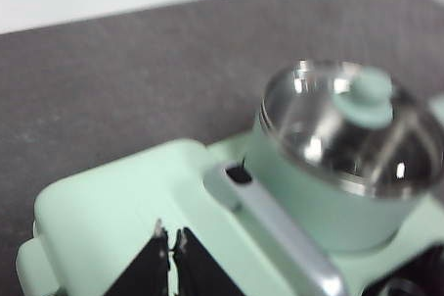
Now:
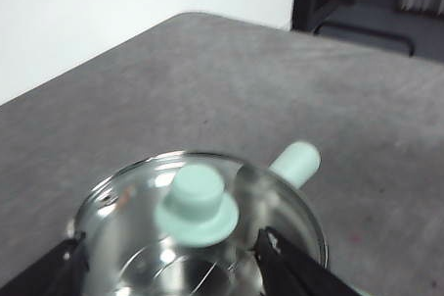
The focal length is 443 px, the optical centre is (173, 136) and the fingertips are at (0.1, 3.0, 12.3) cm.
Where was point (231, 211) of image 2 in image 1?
[388, 112]
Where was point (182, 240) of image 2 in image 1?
[347, 117]
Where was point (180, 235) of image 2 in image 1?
[347, 114]
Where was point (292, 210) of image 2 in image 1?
[430, 135]
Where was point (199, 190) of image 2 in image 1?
[374, 87]
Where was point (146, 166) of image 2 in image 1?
[331, 67]
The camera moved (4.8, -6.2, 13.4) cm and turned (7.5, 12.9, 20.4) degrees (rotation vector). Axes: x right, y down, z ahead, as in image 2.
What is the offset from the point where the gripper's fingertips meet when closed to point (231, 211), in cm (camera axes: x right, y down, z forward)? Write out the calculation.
In image 1: (388, 112)
Lens distortion: small
Corrected for the turn = (388, 112) rotated by (-7.5, -12.9, -20.4) degrees = (266, 118)
Parallax in y = 118 - 211 = -93 px
Pixels from centre = 118 - 136 = -18 px
Depth = (focal length * move down - pixels from centre * move ahead) / parallax = (443 * (-6.2) - (-18) * 13.4) / (-93) = (-2746.6 - (-241.2)) / (-93) = -2505.4 / (-93) = 26.9 cm
Right of the camera = (x - centre x) * depth / focal length = (231 - 173) * 26.9 / 443 = 3.5 cm
Down from the camera = (y - centre y) * depth / focal length = (211 - 136) * 26.9 / 443 = 4.6 cm
Offset = (right, down, depth) - fingertips = (3.5, 4.6, 26.9) - (0.1, 3.0, 12.3) = (3.4, 1.6, 14.6) cm
Between the fingers? no
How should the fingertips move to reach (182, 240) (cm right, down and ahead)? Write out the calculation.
In image 1: (347, 117)
Lens distortion: small
Corrected for the turn = (347, 117) rotated by (-7.5, -12.9, -20.4) degrees = (235, 135)
Parallax in y = 135 - 240 = -105 px
Pixels from centre = 135 - 136 = -1 px
Depth = (focal length * move down - pixels from centre * move ahead) / parallax = (443 * (-6.2) - (-1) * 13.4) / (-105) = (-2746.6 - (-13.4)) / (-105) = -2733.2 / (-105) = 26.0 cm
Right of the camera = (x - centre x) * depth / focal length = (182 - 173) * 26.0 / 443 = 0.5 cm
Down from the camera = (y - centre y) * depth / focal length = (240 - 136) * 26.0 / 443 = 6.1 cm
Offset = (right, down, depth) - fingertips = (0.5, 6.1, 26.0) - (0.1, 3.0, 12.3) = (0.4, 3.1, 13.7) cm
Between the fingers? no
